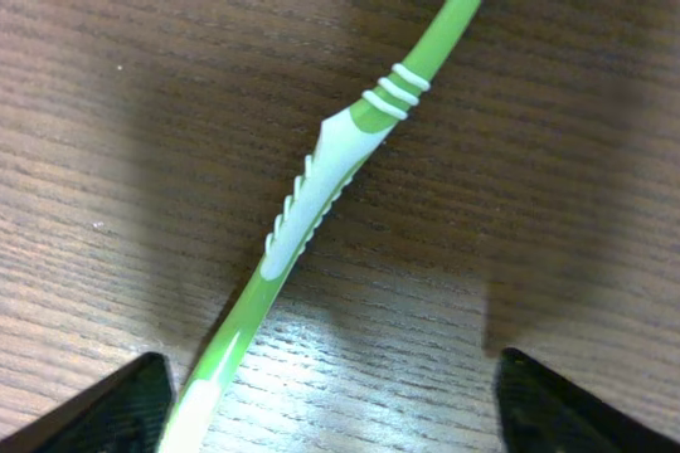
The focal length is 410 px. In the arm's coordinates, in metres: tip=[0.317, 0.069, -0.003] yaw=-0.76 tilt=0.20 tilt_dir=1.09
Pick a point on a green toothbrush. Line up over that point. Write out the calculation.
Green toothbrush: pixel (310, 217)
Where the gripper would land: (321, 349)
Error right in the image ≈ -0.002 m
Error up in the image ≈ 0.035 m
Image right, in the arm's axes = (cos(yaw), sin(yaw)) = (cos(-0.76), sin(-0.76)) = (0.725, -0.689)
Image up, in the arm's axes = (-sin(yaw), cos(yaw)) = (0.689, 0.725)
Move = error right × image right + error up × image up = -0.002 × (0.725, -0.689) + 0.035 × (0.689, 0.725) = (0.023, 0.027) m
Target = tip + move = (0.317, 0.069) + (0.023, 0.027) = (0.340, 0.096) m
Length of the move = √(0.023² + 0.027²) = 0.035 m
Lined up already (within 0.02 m)? 0.035 ≥ 0.02, so no
